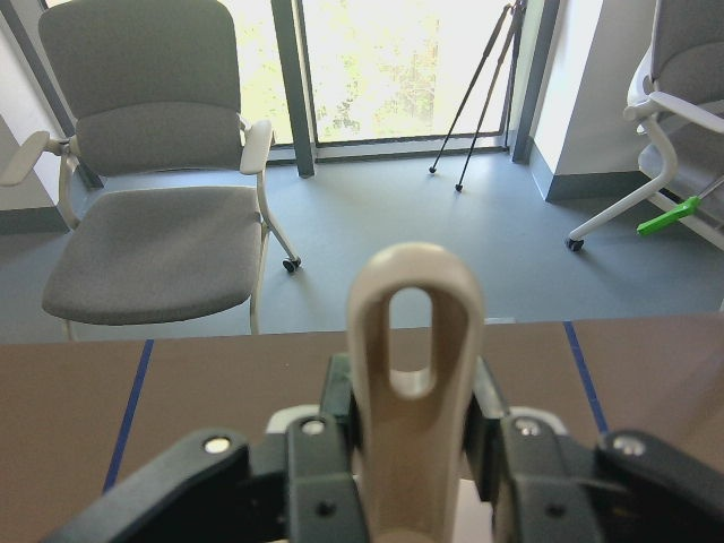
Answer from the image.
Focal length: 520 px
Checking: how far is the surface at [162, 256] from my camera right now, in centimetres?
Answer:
116.7 cm
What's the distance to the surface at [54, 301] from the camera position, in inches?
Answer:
43.1 in
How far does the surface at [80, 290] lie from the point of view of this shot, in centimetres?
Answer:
110.0 cm
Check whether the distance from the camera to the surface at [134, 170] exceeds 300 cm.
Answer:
no
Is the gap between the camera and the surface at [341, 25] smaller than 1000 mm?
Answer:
no
